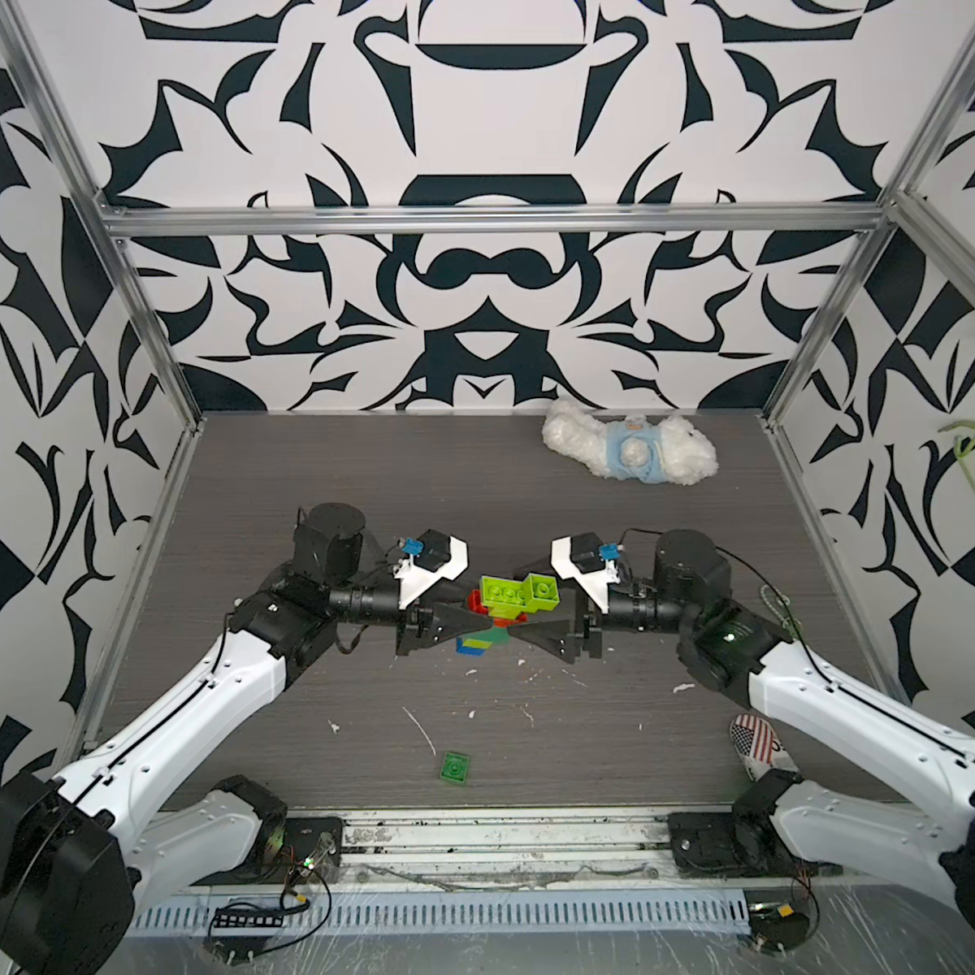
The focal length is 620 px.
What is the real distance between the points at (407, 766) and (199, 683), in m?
0.410
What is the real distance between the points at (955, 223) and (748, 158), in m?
0.287
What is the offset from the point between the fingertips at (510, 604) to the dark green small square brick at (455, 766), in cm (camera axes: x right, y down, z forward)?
-6.3, 23.4, 10.9
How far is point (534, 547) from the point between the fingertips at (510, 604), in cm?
10.2
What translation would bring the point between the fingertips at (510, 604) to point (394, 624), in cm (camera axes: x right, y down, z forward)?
-12.6, 1.2, -4.4
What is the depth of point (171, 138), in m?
0.862
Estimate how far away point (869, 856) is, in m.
0.545
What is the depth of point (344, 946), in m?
0.694
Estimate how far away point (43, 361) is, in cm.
83.5
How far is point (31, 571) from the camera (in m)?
0.818
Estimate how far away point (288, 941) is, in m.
0.693
